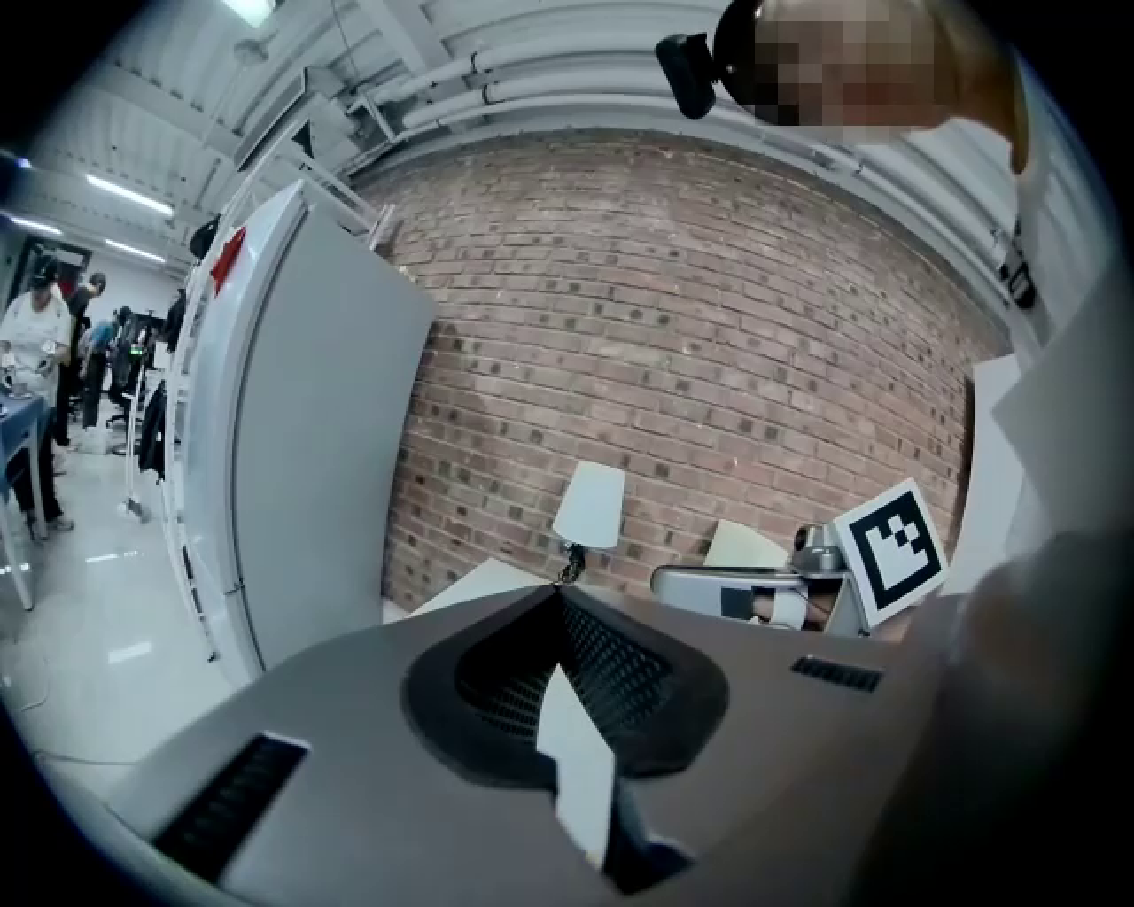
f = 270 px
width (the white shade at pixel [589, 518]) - 13.6 centimetres
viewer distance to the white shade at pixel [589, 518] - 57.2 centimetres
